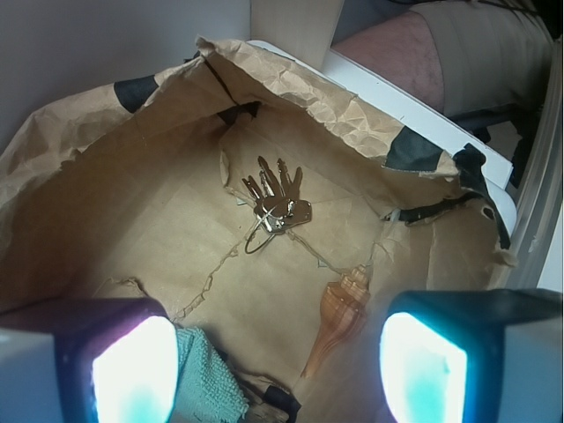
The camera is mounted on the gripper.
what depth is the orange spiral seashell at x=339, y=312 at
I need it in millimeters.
~186 mm.
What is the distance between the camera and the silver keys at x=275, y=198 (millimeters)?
~228 mm.
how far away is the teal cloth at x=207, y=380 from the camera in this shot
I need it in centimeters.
~16.6 cm.
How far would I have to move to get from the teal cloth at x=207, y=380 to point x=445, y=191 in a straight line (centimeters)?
~16.8 cm.
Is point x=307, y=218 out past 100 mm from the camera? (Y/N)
Y.
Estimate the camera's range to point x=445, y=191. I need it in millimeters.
~147 mm.
